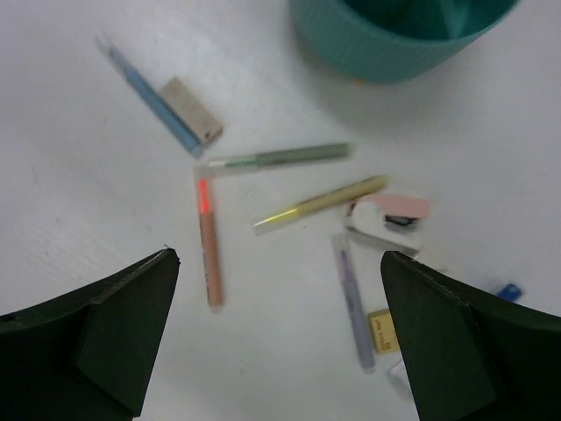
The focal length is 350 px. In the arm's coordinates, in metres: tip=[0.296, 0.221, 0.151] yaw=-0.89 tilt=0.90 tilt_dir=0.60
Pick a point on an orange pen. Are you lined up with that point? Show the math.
Orange pen: at (209, 240)
Spot straight below the gripper: (263, 241)
Offset right in the image ≈ -0.045 m
Offset up in the image ≈ 0.002 m
Image right, in the arm's axes = (cos(yaw), sin(yaw)) = (cos(-0.89), sin(-0.89)) = (0.629, -0.777)
Image up, in the arm's axes = (-sin(yaw), cos(yaw)) = (0.777, 0.629)
Move = offset right × image right + offset up × image up = -0.045 × (0.629, -0.777) + 0.002 × (0.777, 0.629) = (-0.027, 0.036) m
New position = tip + move = (0.296, 0.221) + (-0.027, 0.036) = (0.269, 0.257) m
Distance to move = √((-0.027)² + 0.036²) = 0.045 m
Lined up (within 0.02 m)? 0.045 ≥ 0.02, so no
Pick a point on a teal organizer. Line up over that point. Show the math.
Teal organizer: at (379, 41)
Spot straight below the gripper: (263, 241)
Offset right in the image ≈ 0.065 m
Offset up in the image ≈ 0.123 m
Image right, in the arm's axes = (cos(yaw), sin(yaw)) = (cos(-0.89), sin(-0.89)) = (0.629, -0.777)
Image up, in the arm's axes = (-sin(yaw), cos(yaw)) = (0.777, 0.629)
Move = offset right × image right + offset up × image up = 0.065 × (0.629, -0.777) + 0.123 × (0.777, 0.629) = (0.136, 0.027) m
New position = tip + move = (0.296, 0.221) + (0.136, 0.027) = (0.432, 0.248) m
Distance to move = √(0.136² + 0.027²) = 0.139 m
Lined up already (within 0.02 m)? 0.139 ≥ 0.02, so no
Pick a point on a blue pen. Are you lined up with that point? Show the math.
Blue pen: at (135, 79)
Spot straight below the gripper: (263, 241)
Offset right in the image ≈ -0.103 m
Offset up in the image ≈ 0.130 m
Image right, in the arm's axes = (cos(yaw), sin(yaw)) = (cos(-0.89), sin(-0.89)) = (0.629, -0.777)
Image up, in the arm's axes = (-sin(yaw), cos(yaw)) = (0.777, 0.629)
Move = offset right × image right + offset up × image up = -0.103 × (0.629, -0.777) + 0.130 × (0.777, 0.629) = (0.036, 0.162) m
New position = tip + move = (0.296, 0.221) + (0.036, 0.162) = (0.332, 0.383) m
Distance to move = √(0.036² + 0.162²) = 0.166 m
Lined up (within 0.02 m)? 0.166 ≥ 0.02, so no
